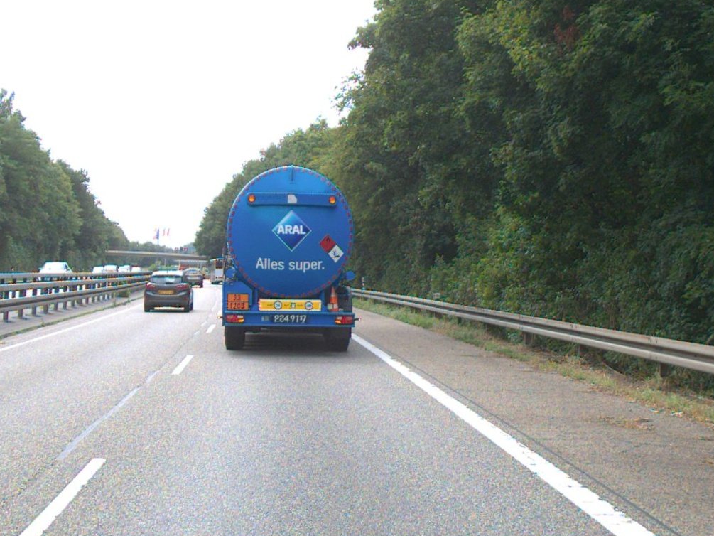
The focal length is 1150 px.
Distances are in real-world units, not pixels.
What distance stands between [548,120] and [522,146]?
68.9 inches

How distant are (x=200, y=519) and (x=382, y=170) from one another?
161ft

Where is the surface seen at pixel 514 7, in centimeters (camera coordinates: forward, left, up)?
(2216, -302, 476)

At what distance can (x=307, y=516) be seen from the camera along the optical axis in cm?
725

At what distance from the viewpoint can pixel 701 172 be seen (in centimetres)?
2100

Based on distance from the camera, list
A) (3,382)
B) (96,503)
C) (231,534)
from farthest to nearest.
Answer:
(3,382)
(96,503)
(231,534)

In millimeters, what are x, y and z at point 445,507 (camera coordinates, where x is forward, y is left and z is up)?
(7596, -582, -1503)

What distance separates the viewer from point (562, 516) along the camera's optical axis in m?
7.42

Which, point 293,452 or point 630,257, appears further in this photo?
point 630,257

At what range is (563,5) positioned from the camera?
2165 cm

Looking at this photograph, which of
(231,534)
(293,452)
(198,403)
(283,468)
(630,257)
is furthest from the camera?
(630,257)

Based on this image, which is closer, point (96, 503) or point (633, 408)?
point (96, 503)

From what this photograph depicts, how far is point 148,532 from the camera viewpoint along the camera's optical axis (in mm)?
6779

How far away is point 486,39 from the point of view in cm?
2557

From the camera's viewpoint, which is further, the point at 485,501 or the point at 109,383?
the point at 109,383

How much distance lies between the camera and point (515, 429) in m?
11.6

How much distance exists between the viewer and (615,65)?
23013 mm

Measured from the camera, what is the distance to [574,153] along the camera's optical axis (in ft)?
87.1

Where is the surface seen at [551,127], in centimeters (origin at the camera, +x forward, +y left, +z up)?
(2358, -395, 272)

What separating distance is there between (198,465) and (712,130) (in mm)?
13875

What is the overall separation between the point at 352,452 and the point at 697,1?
12.9 m

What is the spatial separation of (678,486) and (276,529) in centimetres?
320

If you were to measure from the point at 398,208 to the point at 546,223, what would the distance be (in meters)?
24.6
